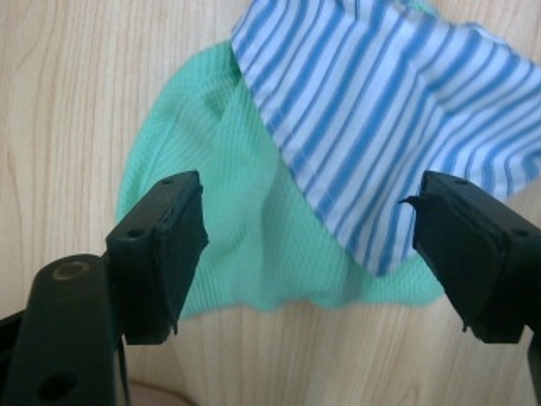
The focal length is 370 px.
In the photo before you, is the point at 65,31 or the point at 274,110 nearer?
the point at 274,110

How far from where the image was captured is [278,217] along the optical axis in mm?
168

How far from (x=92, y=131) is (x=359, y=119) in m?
0.134

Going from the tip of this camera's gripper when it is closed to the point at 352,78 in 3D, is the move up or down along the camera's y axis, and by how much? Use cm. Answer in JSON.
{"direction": "up", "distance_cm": 5.4}

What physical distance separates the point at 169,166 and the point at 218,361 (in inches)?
4.03

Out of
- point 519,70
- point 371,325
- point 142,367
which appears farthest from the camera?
point 142,367

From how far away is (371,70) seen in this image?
149mm

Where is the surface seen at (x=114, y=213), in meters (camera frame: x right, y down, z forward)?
(-0.081, 0.006, 0.194)

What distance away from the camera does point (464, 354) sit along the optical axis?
0.552ft

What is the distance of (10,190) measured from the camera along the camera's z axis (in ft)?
0.666

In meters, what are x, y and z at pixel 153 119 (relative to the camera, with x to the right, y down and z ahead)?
(-0.057, -0.041, 0.181)

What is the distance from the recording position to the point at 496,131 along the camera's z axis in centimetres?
14.7

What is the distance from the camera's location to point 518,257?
6.9 centimetres

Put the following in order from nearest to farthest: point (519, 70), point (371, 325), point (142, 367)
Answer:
point (519, 70) → point (371, 325) → point (142, 367)

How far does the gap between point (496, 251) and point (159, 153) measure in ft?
0.502

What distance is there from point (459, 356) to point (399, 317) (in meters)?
0.033

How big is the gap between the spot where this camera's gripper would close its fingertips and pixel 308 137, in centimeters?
5.9

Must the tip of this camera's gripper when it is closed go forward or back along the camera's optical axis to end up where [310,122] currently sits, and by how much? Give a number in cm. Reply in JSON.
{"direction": "forward", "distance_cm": 4.9}

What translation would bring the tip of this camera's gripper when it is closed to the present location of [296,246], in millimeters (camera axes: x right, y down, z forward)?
(-2, 18, 57)

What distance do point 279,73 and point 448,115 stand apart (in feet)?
0.242

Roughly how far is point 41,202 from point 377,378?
0.197 m

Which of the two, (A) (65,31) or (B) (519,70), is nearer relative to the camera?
(B) (519,70)

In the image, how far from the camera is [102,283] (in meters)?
0.069

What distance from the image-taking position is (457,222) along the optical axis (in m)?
0.086

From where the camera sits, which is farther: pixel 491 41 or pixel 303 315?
pixel 303 315

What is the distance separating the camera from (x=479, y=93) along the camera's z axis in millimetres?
141

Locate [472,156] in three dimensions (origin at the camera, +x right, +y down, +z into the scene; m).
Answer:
(0.087, -0.020, 0.153)
